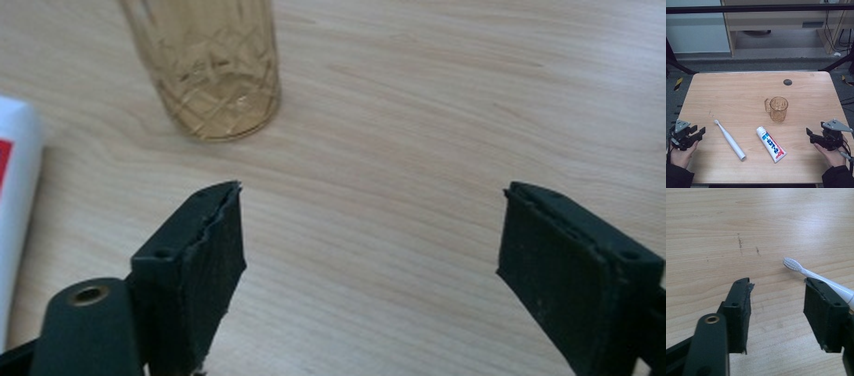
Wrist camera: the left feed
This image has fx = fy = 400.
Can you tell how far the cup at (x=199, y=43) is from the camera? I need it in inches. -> about 7.7 in
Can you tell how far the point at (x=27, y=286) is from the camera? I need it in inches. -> about 7.2 in
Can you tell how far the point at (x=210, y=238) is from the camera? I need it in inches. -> about 3.0 in
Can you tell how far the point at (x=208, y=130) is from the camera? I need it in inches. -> about 9.2 in
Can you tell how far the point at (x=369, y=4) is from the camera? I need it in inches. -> about 13.6 in
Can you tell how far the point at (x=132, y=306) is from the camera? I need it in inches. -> about 2.5 in
